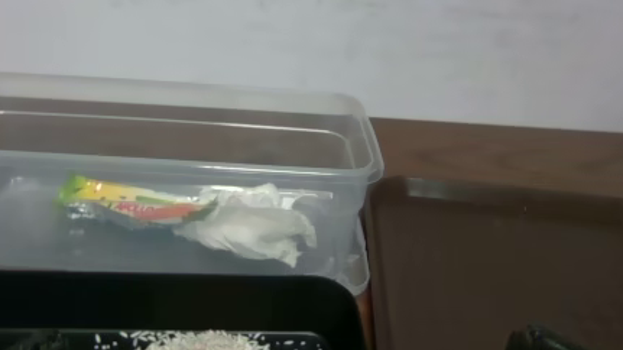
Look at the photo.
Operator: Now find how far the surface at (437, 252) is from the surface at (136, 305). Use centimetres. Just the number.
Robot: 23.6
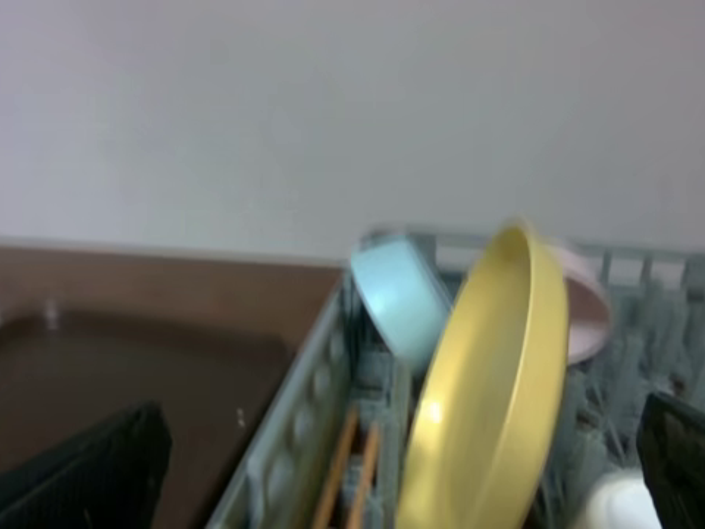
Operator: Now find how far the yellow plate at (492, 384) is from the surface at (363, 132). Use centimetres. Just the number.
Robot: 38.4
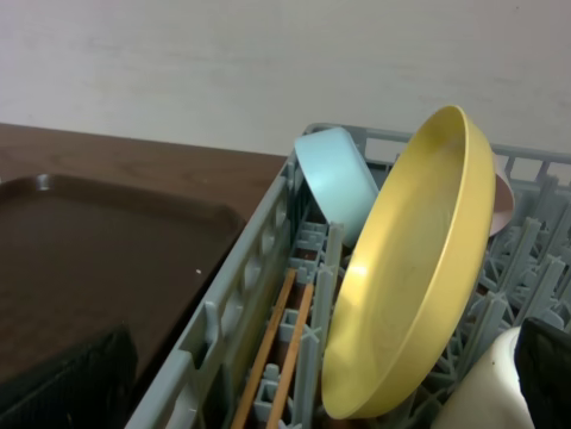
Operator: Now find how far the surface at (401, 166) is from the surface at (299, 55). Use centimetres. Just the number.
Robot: 32.6
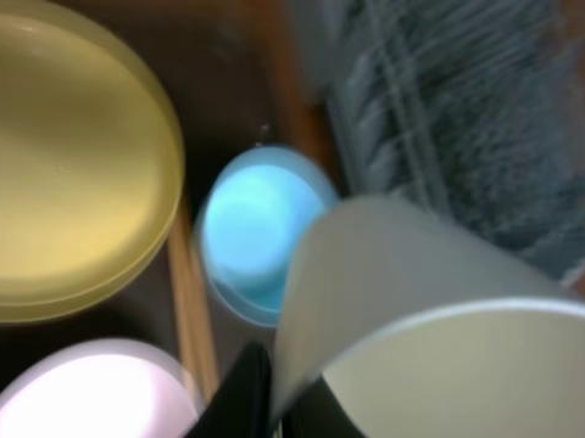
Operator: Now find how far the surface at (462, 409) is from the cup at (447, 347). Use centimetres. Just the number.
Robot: 1.9
